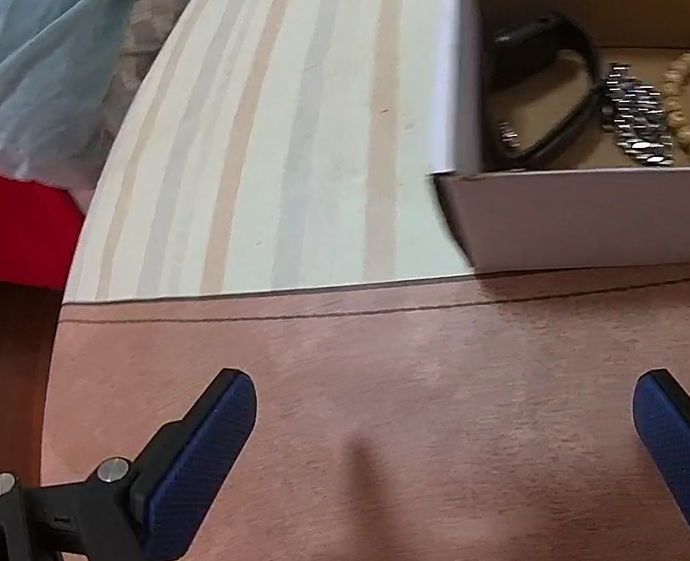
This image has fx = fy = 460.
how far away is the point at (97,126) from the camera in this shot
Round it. 33 cm
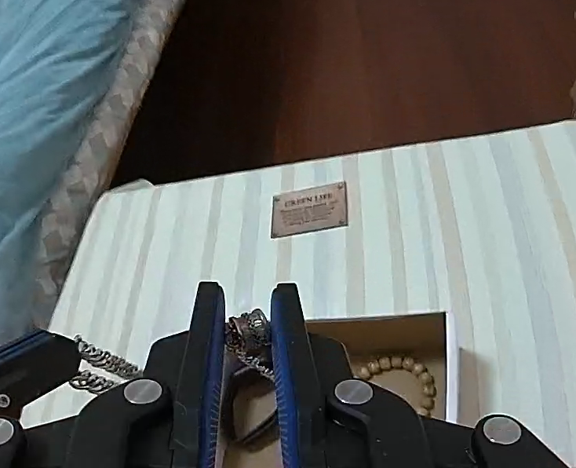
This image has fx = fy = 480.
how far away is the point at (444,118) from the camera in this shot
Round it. 103 cm
